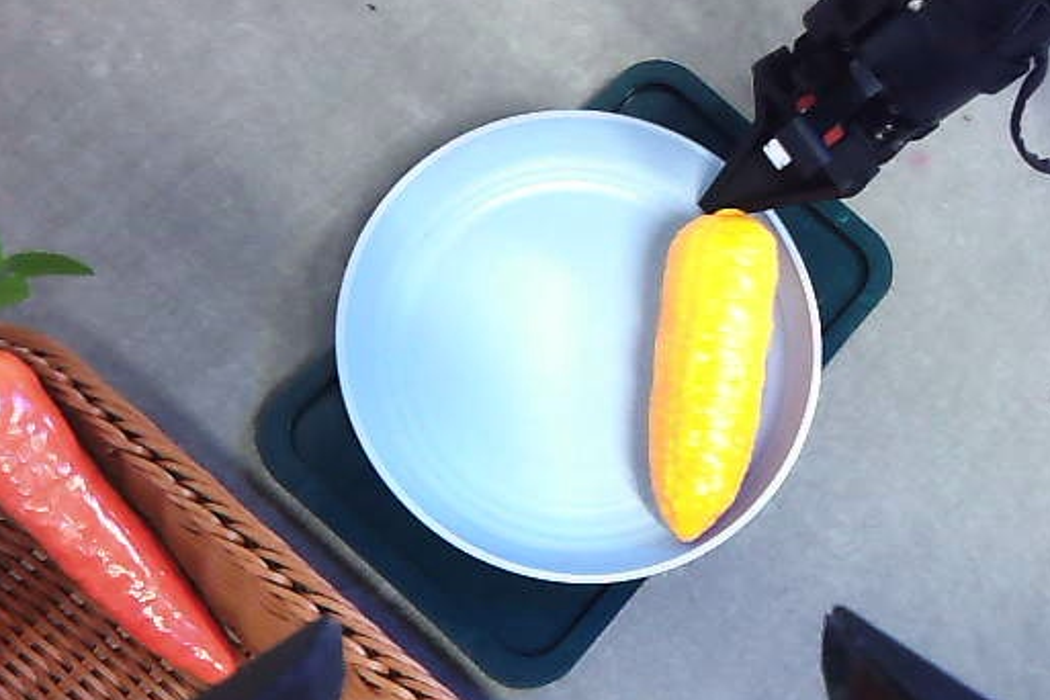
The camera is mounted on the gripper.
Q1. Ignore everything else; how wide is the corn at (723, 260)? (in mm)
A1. It measures about 46 millimetres.

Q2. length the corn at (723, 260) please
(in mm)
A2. around 145 millimetres

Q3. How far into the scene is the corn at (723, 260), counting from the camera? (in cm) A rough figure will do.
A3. It's 39 centimetres away.

